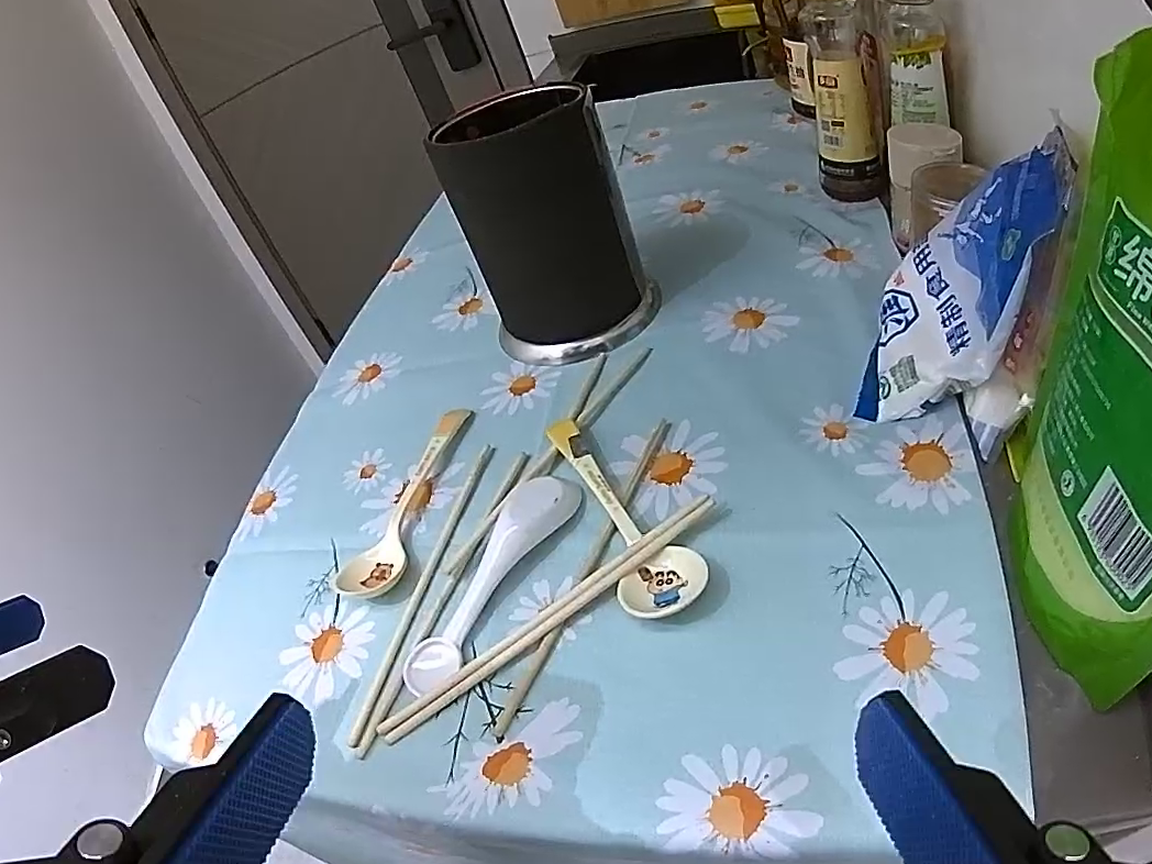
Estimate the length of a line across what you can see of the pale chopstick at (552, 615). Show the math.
Physical size ≈ 19.7 cm
Edge pixels: (382, 738), (712, 502)
Size in pixels = √((712 - 382)² + (738 - 502)²) = 406 px
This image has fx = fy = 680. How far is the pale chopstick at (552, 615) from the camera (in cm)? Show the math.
Depth = focal length · physical size / size in pixels = 680 · 19.7 / 406 = 33.0 cm
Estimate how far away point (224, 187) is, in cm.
148.4
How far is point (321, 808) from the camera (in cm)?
29.9
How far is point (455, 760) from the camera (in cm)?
28.5
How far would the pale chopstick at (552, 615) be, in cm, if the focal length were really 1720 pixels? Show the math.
Depth = focal length · physical size / size in pixels = 1720 · 19.7 / 406 = 83.5 cm
